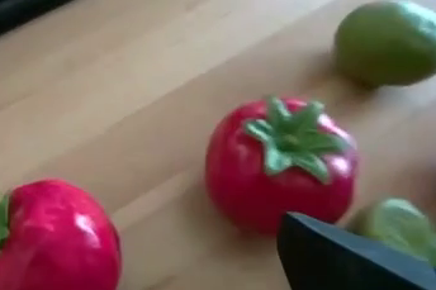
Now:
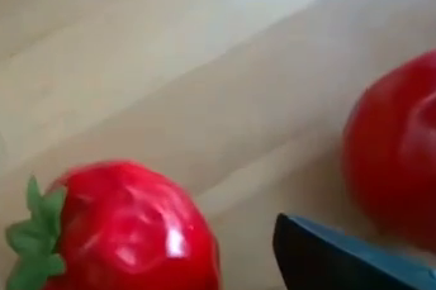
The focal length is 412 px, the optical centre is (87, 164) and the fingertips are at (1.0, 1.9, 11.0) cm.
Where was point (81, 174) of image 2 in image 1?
[23, 186]
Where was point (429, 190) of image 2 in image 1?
[245, 190]
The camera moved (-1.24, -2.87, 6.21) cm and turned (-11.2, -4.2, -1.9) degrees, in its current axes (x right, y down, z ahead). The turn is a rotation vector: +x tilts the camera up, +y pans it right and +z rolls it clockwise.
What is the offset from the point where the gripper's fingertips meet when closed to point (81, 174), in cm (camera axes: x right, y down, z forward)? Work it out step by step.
Match in image 1: (23, 186)
Lens distortion: small
Without the rotation = (23, 186) rotated by (11.2, 4.2, 1.9) degrees = (54, 104)
Disparity in y = 104 - 174 = -70 px
Pixels from centre = 104 - 164 = -60 px
Depth = (focal length * move down - pixels from centre * move ahead) / disparity = (412 * (-2.87) - (-60) * 6.21) / (-70) = (-1182.44 - (-372.6)) / (-70) = -809.84 / (-70) = 11.6 cm
Right of the camera = (x - centre x) * depth / focal length = (81 - 87) * 11.6 / 412 = -0.2 cm
Down from the camera = (y - centre y) * depth / focal length = (174 - 164) * 11.6 / 412 = 0.3 cm
Offset = (right, down, depth) - fingertips = (-0.2, 0.3, 11.6) - (1.0, 1.9, 11.0) = (-1.2, -1.6, 0.6) cm
Between the fingers? maybe
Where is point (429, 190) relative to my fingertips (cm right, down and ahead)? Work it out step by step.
Match in image 1: (245, 190)
Lens distortion: small
Without the rotation = (245, 190) rotated by (11.2, 4.2, 1.9) degrees = (282, 115)
Disparity in x = 282 - 429 = -147 px
Pixels from centre = 282 - 87 = 195 px
Depth = (focal length * move right - pixels from centre * move ahead) / disparity = (412 * (-1.24) - 195 * 6.21) / (-147) = (-510.88 - 1210.95) / (-147) = -1721.83 / (-147) = 11.7 cm
Right of the camera ~ 9.9 cm
Down from the camera ~ 0.8 cm
Offset = (right, down, depth) - fingertips = (9.9, 0.8, 11.7) - (1.0, 1.9, 11.0) = (8.9, -1.1, 0.7) cm
Between the fingers? no
